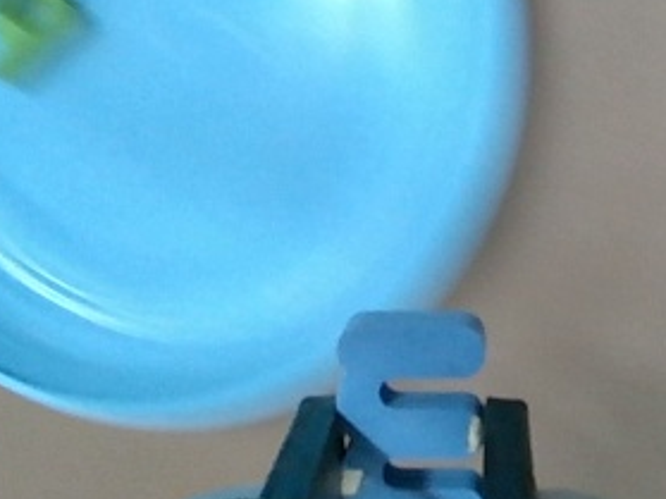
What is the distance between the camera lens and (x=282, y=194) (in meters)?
0.26

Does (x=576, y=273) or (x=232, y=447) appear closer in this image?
(x=576, y=273)

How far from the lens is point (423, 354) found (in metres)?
0.15

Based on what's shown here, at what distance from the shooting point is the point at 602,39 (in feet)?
0.76

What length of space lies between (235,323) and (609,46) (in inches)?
4.93

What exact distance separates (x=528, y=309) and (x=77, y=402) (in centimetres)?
12.3

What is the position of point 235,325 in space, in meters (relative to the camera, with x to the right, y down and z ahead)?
(-0.026, 0.020, 0.262)

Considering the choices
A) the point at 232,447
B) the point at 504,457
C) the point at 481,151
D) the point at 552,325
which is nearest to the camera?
the point at 504,457

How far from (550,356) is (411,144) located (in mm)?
70

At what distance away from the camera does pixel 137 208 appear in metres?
0.27

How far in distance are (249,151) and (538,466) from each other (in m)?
0.12

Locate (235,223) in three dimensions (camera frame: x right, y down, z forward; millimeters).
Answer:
(-26, -8, 262)

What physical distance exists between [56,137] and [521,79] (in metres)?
0.13

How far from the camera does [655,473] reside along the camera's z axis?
0.25m

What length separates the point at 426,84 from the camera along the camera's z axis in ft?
0.77

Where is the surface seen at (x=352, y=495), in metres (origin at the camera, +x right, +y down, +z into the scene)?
(0.004, 0.040, 0.158)

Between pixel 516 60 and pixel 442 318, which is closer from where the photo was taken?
pixel 442 318

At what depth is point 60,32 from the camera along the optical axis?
0.875ft

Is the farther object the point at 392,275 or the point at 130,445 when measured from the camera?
the point at 130,445

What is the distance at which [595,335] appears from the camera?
0.811ft

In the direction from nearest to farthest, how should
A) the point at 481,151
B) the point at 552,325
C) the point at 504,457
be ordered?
the point at 504,457 < the point at 481,151 < the point at 552,325

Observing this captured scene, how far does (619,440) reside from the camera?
0.25 m

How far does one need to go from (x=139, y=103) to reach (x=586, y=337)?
13.9 cm
